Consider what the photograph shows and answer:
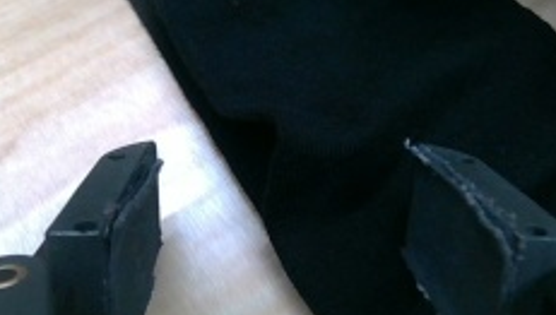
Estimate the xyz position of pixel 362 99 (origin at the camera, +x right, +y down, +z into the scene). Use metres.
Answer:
(0.018, -0.012, 0.115)

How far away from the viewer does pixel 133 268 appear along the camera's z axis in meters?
0.078

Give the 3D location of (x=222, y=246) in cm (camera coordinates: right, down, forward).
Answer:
(-1.2, 1.9, 11.0)

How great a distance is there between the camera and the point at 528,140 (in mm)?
114

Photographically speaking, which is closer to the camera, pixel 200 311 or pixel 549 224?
pixel 549 224

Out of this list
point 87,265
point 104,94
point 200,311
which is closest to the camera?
point 87,265

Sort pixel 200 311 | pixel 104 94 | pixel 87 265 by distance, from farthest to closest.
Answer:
pixel 104 94 → pixel 200 311 → pixel 87 265

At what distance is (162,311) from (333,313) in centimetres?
3.4

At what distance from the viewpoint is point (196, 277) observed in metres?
0.107

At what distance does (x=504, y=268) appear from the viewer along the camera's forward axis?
0.071m

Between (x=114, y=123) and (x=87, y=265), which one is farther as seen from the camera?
(x=114, y=123)

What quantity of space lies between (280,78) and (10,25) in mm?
74

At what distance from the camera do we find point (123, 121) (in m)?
0.122

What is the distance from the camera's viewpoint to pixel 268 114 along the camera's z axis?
0.351 ft

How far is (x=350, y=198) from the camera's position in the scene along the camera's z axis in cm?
10.2

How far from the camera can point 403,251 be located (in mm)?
98

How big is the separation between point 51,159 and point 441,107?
0.289 ft

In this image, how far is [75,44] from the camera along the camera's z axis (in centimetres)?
13.0

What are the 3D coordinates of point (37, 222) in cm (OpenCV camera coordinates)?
(-5.2, 1.4, 10.8)

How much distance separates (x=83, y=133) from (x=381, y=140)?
6.7 cm

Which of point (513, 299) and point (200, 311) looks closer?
point (513, 299)
